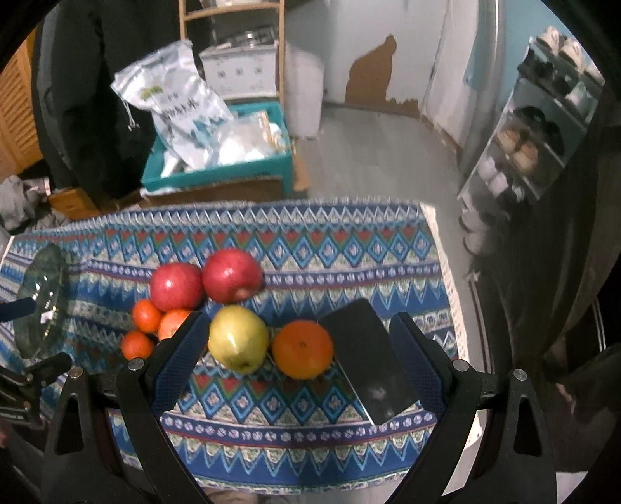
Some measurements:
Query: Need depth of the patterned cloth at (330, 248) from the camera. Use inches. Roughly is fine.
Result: 14 inches
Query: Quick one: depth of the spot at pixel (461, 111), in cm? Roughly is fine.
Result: 104 centimeters
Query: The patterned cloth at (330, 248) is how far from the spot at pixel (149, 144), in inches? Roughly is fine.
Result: 23 inches
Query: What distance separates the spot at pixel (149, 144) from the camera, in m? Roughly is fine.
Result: 0.52 meters
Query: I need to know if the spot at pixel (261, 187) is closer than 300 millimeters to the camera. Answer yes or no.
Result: no
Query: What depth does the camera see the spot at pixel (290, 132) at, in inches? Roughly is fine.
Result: 43 inches
